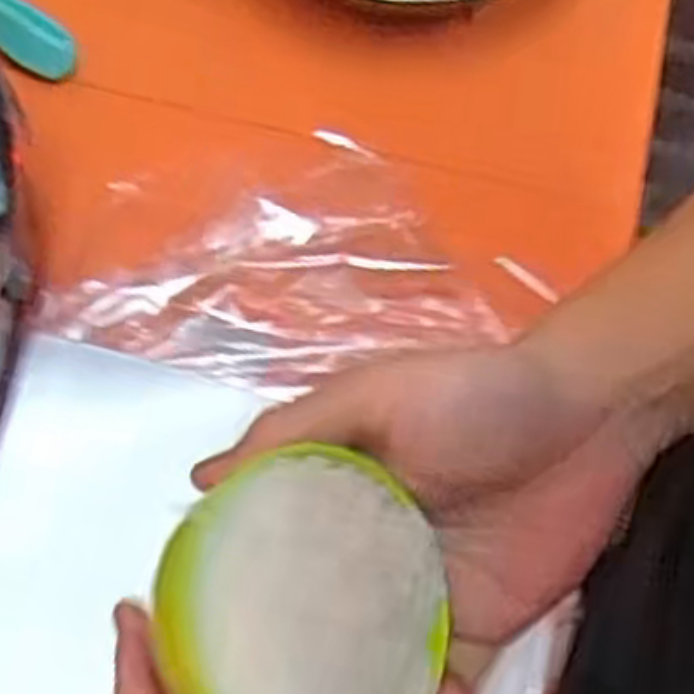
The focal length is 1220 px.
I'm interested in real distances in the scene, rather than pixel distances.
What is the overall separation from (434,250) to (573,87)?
134 mm

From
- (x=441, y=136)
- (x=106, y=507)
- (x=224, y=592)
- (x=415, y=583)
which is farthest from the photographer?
(x=441, y=136)

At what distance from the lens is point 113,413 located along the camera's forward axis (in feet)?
1.992

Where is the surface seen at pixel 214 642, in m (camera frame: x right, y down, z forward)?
(-0.035, 0.077, 0.319)

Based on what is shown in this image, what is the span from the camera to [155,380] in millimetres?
609

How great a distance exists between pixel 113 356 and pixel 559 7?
0.331 metres

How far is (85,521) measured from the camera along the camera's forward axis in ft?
1.986

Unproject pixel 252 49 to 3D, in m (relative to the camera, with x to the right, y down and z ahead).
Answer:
(-0.054, -0.170, 0.688)

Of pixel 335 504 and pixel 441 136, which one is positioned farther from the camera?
pixel 441 136

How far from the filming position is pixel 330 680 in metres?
0.336

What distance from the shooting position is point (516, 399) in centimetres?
37.0

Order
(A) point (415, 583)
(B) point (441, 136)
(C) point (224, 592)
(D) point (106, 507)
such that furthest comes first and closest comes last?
(B) point (441, 136), (D) point (106, 507), (A) point (415, 583), (C) point (224, 592)

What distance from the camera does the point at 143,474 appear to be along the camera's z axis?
0.612 metres

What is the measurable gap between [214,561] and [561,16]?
0.488 meters

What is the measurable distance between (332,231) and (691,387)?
29.4 cm

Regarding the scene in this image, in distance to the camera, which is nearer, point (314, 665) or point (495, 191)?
point (314, 665)

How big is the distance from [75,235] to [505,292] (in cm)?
22.6

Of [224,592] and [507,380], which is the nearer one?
[224,592]

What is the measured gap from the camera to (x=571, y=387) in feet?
1.225

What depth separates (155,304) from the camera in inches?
24.07

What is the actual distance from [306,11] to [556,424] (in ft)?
1.305

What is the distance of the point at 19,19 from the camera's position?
65.7 cm

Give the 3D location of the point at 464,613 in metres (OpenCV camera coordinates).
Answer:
(0.037, 0.085, 0.401)
